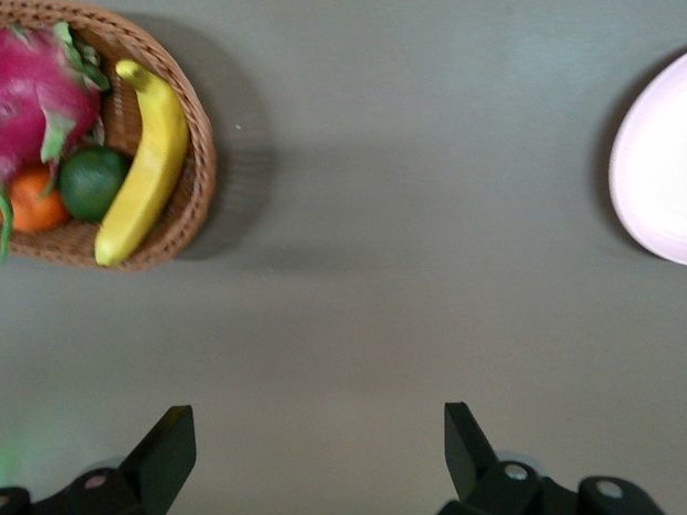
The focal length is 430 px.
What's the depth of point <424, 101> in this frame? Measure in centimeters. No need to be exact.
40 centimeters
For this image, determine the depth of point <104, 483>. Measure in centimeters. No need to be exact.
10 centimeters
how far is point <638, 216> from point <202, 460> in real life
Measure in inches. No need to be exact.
24 inches
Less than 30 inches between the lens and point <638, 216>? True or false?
true
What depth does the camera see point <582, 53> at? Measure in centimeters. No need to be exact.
36 centimeters
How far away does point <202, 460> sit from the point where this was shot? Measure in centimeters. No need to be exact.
60 centimeters
